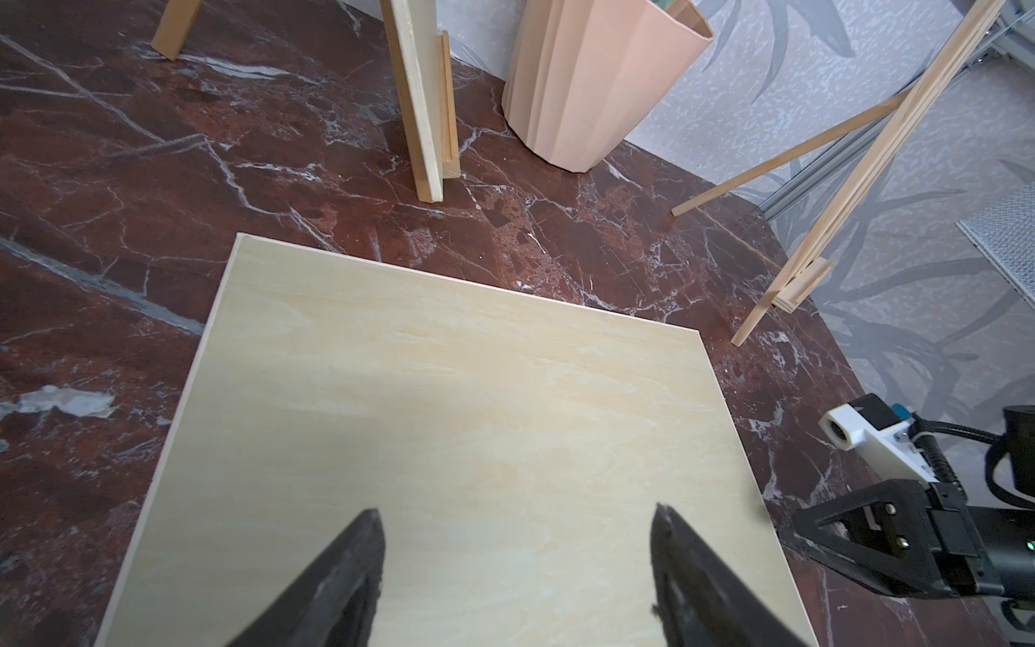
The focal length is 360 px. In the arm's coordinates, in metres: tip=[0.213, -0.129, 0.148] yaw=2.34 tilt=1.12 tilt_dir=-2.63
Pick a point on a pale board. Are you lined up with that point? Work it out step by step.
Pale board: at (512, 419)
Going straight down, the gripper lands at: (398, 555)
Offset right in the image ≈ 0.069 m
Offset up in the image ≈ 0.082 m
Image right, in the arm's axes = (cos(yaw), sin(yaw)) = (cos(2.34), sin(2.34)) = (-0.696, 0.718)
Image up, in the arm's axes = (-sin(yaw), cos(yaw)) = (-0.718, -0.696)
Move = offset right · image right + offset up · image up = 0.069 · (-0.696, 0.718) + 0.082 · (-0.718, -0.696) = (-0.107, -0.008) m
Target = tip + move = (0.213, -0.129) + (-0.107, -0.008) = (0.106, -0.137) m
Length of the move = √((-0.107)² + (-0.008)²) = 0.107 m
Lined up (within 0.02 m)? 0.107 ≥ 0.02, so no
